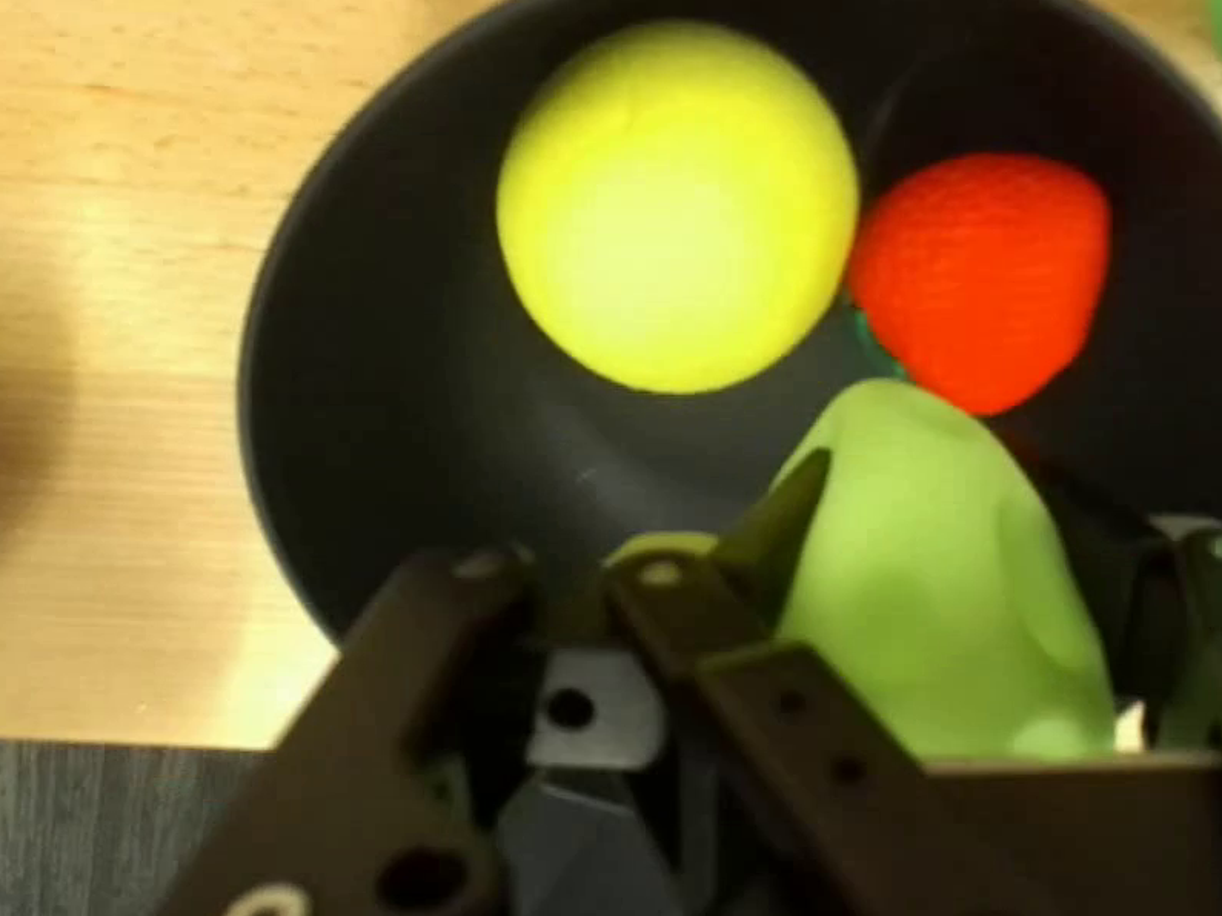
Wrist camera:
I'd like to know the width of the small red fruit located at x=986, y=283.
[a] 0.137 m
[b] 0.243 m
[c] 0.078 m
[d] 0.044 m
d
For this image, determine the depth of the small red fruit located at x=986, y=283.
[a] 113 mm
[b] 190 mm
b
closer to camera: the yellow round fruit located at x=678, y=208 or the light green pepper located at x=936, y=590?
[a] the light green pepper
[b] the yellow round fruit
a
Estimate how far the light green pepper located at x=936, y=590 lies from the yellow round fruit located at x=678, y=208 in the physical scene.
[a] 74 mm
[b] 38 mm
a
